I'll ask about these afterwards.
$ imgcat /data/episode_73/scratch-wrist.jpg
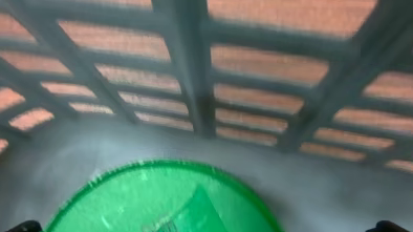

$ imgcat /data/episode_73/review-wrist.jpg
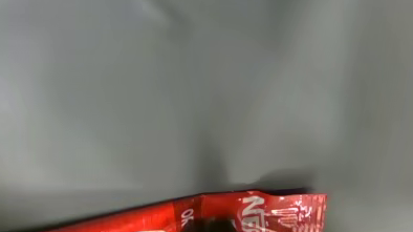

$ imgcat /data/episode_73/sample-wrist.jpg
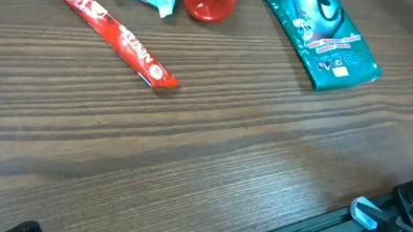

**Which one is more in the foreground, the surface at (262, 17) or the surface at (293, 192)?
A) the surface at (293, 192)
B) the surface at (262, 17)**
A

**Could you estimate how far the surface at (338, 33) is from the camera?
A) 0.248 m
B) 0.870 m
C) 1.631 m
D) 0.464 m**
D

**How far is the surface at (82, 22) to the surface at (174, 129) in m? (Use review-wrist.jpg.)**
0.030 m.

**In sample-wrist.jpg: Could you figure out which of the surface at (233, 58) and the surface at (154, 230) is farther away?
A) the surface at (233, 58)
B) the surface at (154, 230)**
A

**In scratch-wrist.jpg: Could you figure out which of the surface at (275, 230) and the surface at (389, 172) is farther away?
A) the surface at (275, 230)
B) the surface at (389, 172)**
B

